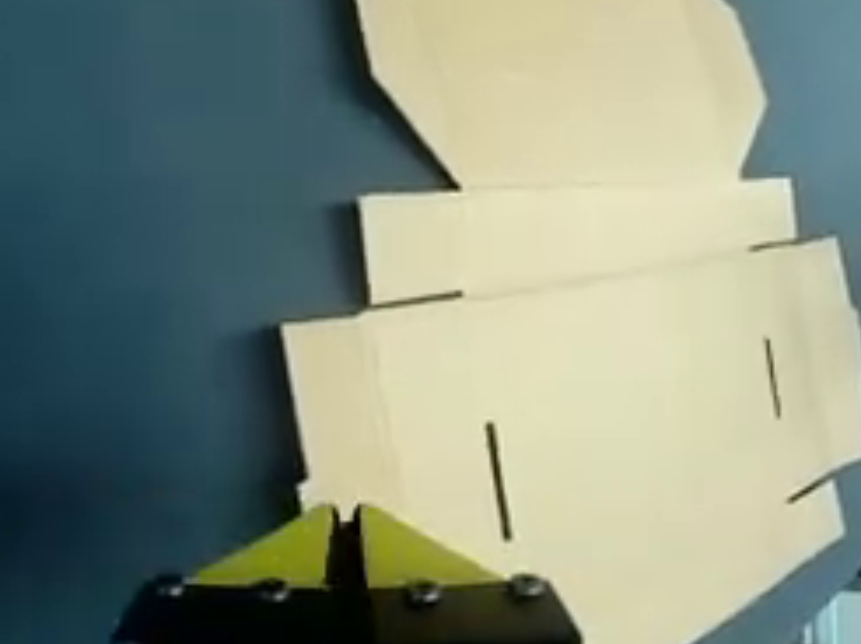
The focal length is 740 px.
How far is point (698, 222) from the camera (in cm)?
33.6
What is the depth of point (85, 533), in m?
0.193
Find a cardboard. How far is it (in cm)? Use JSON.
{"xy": [516, 236], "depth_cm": 28.0}
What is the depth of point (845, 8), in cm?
50.8
